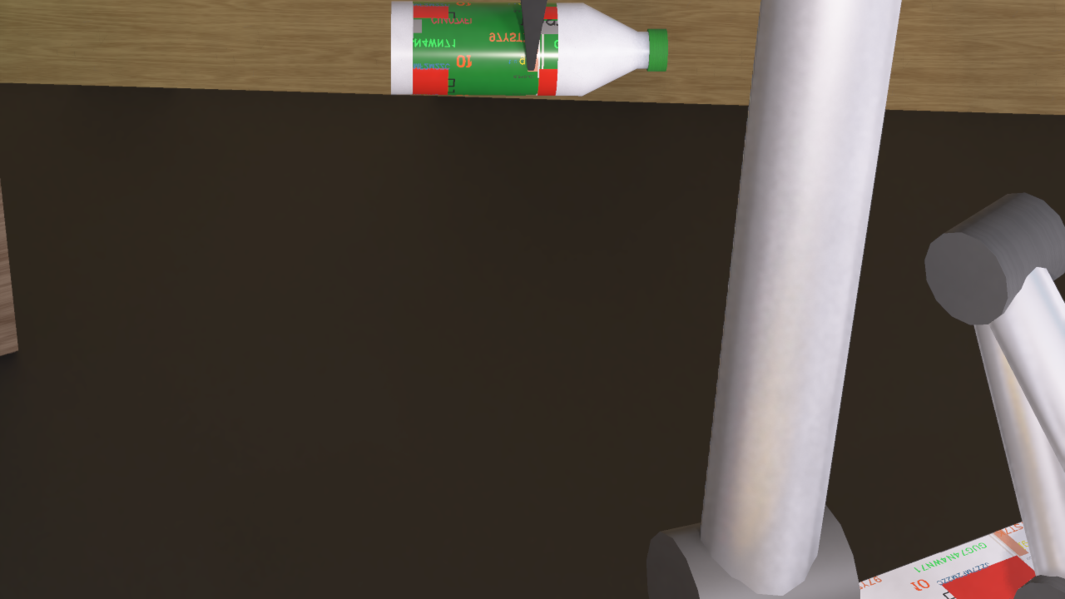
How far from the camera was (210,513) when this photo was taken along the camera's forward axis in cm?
355.4

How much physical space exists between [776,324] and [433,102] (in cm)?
306.2

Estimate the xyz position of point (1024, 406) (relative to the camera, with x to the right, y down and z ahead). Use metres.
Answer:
(0.297, 0.065, 1.618)

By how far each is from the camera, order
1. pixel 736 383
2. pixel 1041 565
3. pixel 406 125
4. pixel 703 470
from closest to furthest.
1. pixel 736 383
2. pixel 1041 565
3. pixel 703 470
4. pixel 406 125

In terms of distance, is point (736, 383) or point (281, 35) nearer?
point (736, 383)

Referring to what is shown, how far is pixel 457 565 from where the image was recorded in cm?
347.1

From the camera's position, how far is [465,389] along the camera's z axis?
3.805 meters

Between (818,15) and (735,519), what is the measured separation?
0.351 meters

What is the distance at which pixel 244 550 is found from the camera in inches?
137.40

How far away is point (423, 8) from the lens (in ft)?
6.107

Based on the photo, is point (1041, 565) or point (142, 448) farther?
point (142, 448)

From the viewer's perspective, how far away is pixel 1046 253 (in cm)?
159.8

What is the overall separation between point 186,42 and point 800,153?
10.442ft

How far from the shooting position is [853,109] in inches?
55.14

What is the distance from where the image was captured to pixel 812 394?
4.983 ft

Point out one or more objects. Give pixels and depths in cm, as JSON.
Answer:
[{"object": "bottle", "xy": [497, 49], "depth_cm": 185.2}]

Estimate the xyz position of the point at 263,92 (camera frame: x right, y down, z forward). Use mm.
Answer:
(-456, -350, 4535)

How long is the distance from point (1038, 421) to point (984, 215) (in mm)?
127
